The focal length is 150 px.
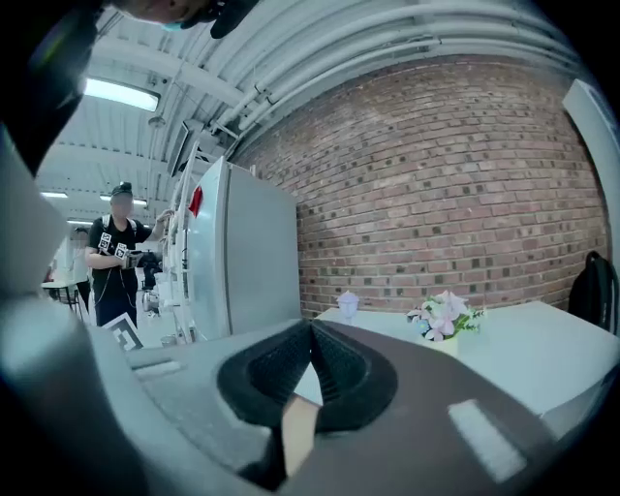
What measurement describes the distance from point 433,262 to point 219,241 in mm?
968

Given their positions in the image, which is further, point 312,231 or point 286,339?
point 312,231

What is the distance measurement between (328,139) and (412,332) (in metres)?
1.245

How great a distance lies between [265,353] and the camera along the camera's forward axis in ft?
0.209

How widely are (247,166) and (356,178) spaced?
1.381 meters

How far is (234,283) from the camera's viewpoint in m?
0.577

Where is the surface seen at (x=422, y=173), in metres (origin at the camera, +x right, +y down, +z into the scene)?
(0.590, -0.393, 0.609)

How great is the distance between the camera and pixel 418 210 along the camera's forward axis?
63.1 cm

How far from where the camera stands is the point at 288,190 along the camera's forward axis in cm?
113.4

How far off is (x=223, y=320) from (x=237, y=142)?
6.333ft

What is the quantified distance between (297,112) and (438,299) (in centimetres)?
173.1

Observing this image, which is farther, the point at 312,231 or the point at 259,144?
the point at 259,144

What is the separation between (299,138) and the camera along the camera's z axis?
42.77 inches

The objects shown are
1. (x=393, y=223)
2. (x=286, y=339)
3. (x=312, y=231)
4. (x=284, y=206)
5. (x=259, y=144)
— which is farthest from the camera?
(x=259, y=144)

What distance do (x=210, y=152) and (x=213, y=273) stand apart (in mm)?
1936

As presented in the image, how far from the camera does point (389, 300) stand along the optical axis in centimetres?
69.9

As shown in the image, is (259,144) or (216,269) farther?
(259,144)

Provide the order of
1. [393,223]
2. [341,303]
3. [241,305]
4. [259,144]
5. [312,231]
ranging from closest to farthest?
[341,303] < [241,305] < [393,223] < [312,231] < [259,144]

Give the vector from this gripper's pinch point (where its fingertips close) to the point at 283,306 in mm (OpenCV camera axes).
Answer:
(-151, 284, 704)

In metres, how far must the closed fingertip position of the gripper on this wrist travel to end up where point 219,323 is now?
0.586

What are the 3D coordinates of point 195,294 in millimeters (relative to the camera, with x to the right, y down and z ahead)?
(-626, 252, 656)

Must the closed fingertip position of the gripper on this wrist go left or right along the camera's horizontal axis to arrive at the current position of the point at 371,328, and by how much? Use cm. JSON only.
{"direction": "right", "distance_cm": 26.3}

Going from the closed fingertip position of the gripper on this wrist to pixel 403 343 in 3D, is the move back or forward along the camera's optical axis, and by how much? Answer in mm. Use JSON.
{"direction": "back", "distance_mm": 40}

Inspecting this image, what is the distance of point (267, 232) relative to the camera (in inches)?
30.03

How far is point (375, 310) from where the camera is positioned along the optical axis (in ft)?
2.416

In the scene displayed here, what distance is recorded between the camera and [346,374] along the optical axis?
6.7 cm

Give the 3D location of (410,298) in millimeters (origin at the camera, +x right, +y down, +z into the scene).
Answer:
(508, 256, 642)
